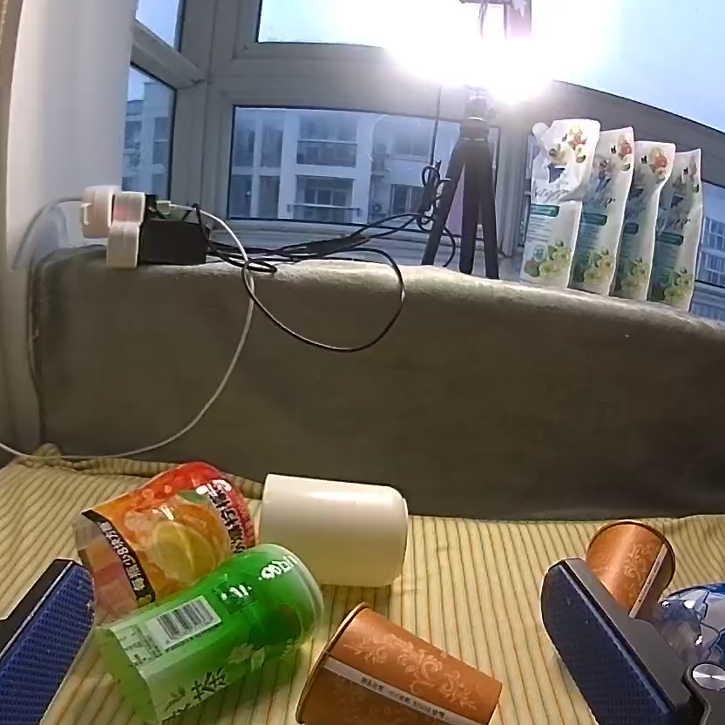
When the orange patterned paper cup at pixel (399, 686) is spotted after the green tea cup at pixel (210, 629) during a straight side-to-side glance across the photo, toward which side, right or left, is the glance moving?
right
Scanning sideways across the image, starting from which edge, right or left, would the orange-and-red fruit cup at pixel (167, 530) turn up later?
right
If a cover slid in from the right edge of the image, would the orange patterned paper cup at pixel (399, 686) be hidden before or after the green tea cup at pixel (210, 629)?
before
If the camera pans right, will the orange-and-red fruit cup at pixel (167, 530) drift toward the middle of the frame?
no
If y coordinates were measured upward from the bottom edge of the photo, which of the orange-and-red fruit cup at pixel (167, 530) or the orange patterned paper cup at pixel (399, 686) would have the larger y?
the orange-and-red fruit cup
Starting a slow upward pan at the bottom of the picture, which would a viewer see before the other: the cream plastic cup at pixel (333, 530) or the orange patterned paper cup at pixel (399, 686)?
the orange patterned paper cup
